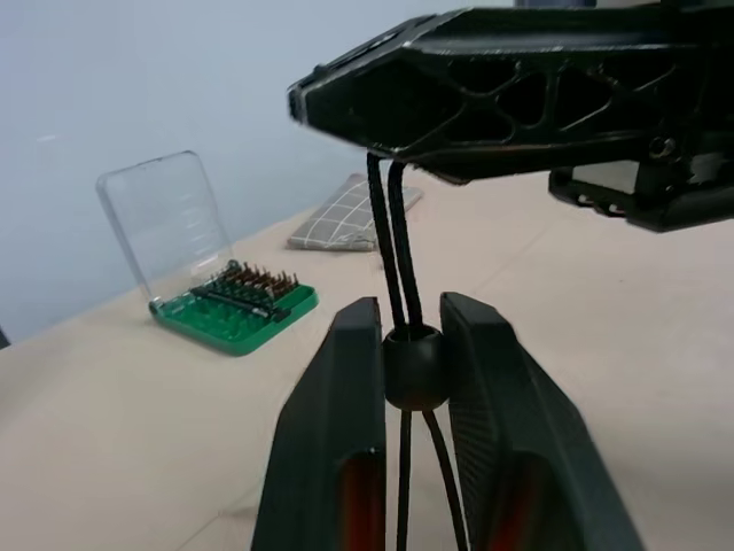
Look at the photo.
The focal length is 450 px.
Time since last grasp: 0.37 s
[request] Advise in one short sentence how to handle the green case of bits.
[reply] Keep it level so the bits don't spill out.
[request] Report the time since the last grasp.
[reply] 0.37 s
[request] distance camera the point at (x=405, y=142)
[reply] 7.2 cm.
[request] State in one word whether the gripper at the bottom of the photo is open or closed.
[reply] Closed
[request] At what distance from the camera does the point at (x=518, y=48) appear?
[reply] 7.0 cm.
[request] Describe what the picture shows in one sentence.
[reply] A robot gripper holds a round black bead threaded on two black cords beneath another black gripper, with an open green case of screwdriver bits and a folded grey checked cloth on the pale surface behind.
[request] Compared with the point at (x=437, y=132), is the point at (x=705, y=158) farther from the camera?
[reply] Yes.
[request] how far away is the round black bead near (x=411, y=365) from the camera in this shot
[reply] 8.9 cm.
